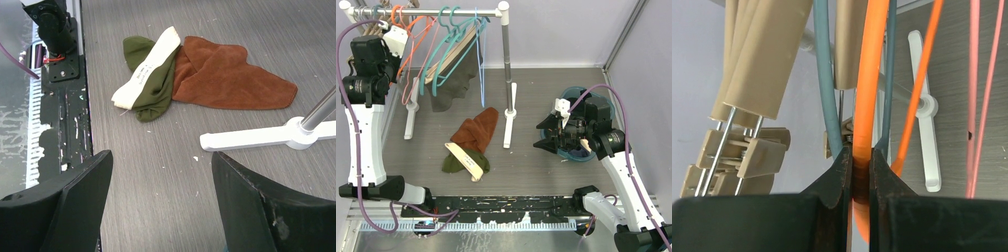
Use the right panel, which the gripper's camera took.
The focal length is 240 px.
what is distance of the spot at pixel 689,146 to the camera
In inches, please. ~11.9 in
what is distance of the spot at pixel 752,241 to the camera
In inches, please. ~1.2 in
what is distance of the spot at pixel 675,90 to the camera
In inches, please. ~11.7 in
what is distance of the spot at pixel 880,14 to the camera
In inches, please. ~3.7 in
what is distance of the spot at pixel 699,13 to the camera
In inches, please. ~12.7 in
what is distance of the spot at pixel 991,166 to the camera
In inches, please. ~17.5 in
Looking at this photo, what's the depth of the spot at pixel 966,98? In inches, please. ~19.4 in
